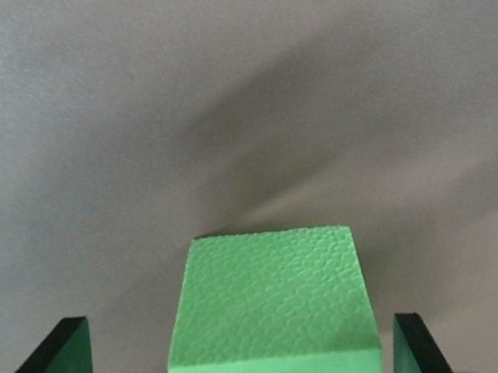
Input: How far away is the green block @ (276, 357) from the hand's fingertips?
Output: Around 2.9 centimeters to the green block @ (276, 357).
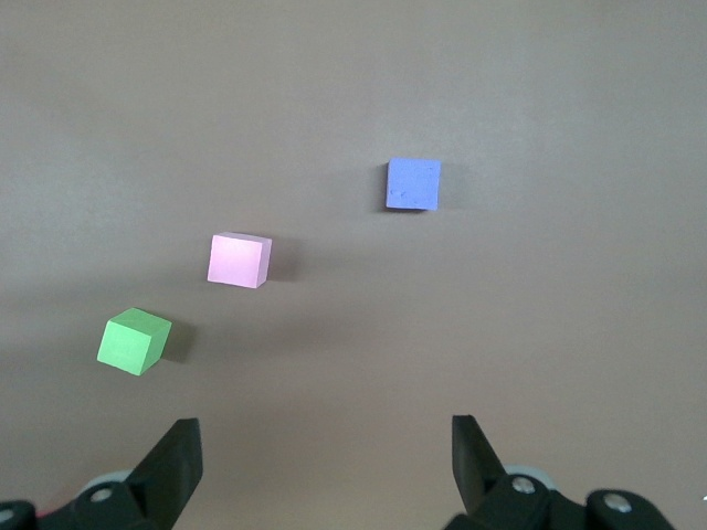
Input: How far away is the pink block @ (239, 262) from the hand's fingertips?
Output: Around 38.8 centimeters to the pink block @ (239, 262).
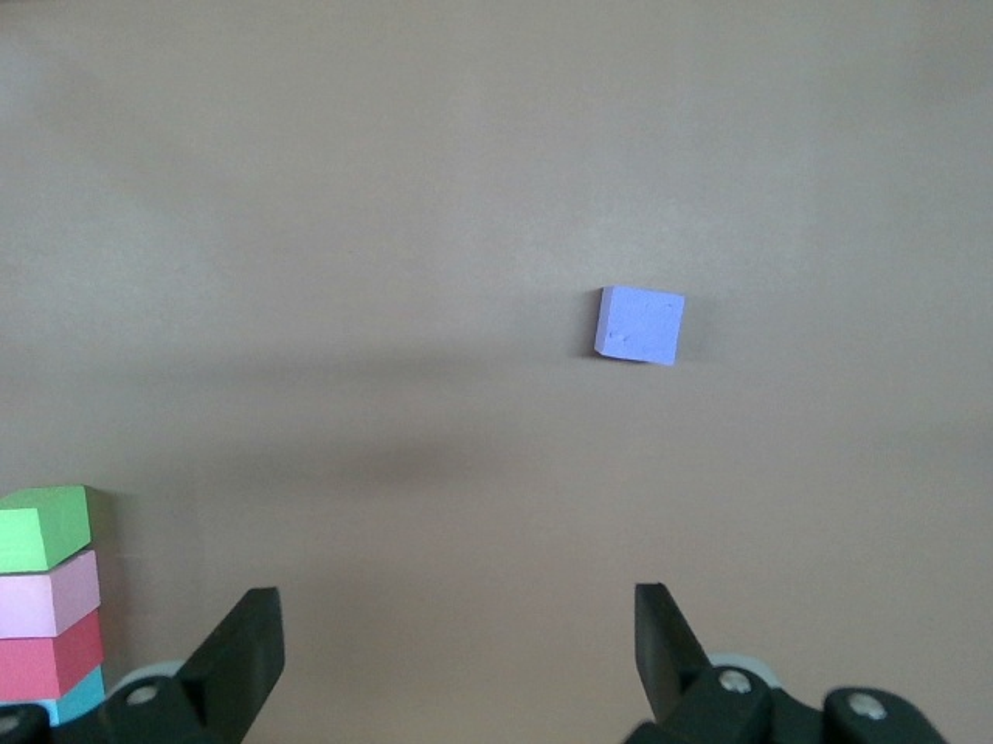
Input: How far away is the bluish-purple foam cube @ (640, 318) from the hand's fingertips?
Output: Around 36.9 centimeters to the bluish-purple foam cube @ (640, 318).
